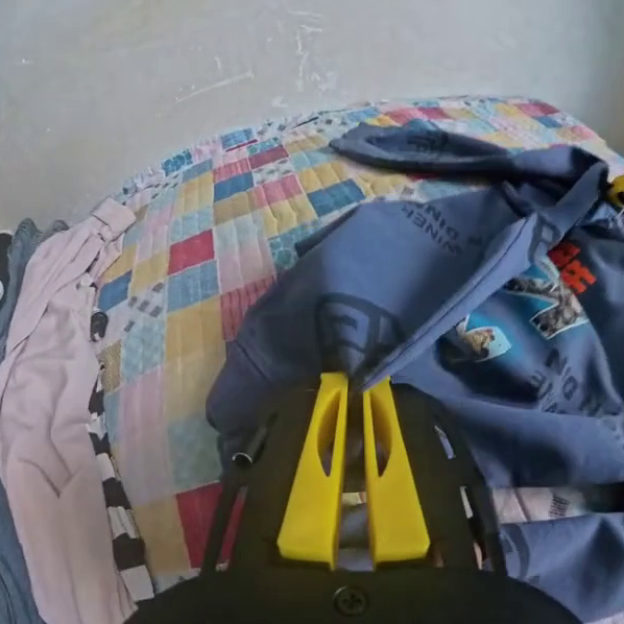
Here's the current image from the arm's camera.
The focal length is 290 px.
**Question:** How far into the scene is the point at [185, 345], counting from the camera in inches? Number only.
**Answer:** 12.2

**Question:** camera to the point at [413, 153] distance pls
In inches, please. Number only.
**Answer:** 16.6

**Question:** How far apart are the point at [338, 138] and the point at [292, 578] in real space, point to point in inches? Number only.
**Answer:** 24.5

